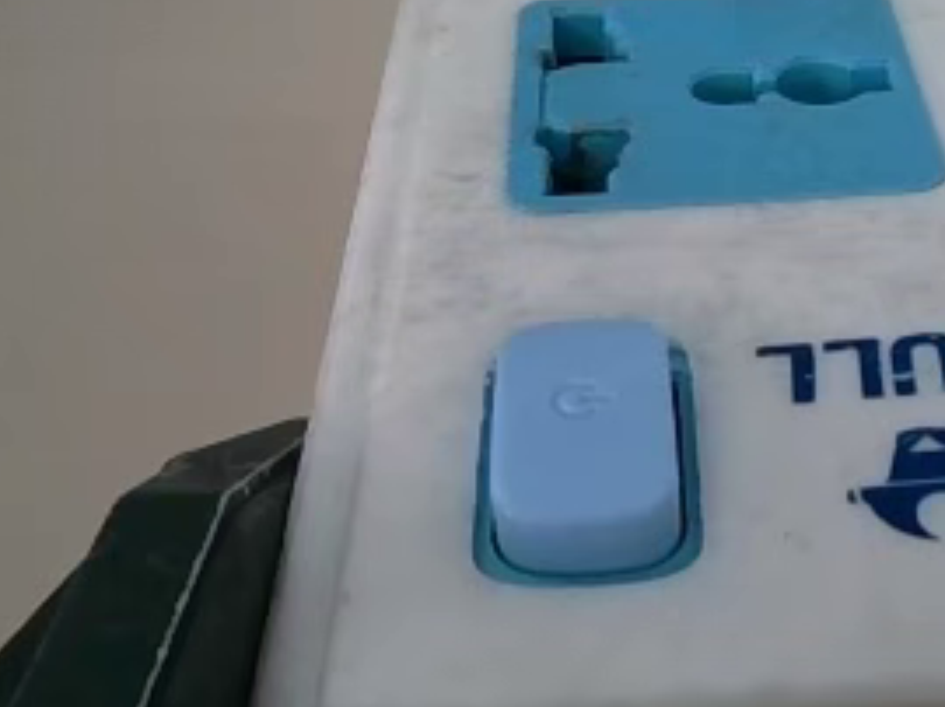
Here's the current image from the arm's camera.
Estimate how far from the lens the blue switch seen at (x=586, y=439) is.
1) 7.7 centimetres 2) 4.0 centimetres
1
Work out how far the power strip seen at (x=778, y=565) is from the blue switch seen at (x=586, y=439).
1.3 centimetres.
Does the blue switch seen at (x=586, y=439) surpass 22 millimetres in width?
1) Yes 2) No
2
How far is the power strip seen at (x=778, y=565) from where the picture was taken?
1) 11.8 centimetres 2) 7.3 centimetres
2
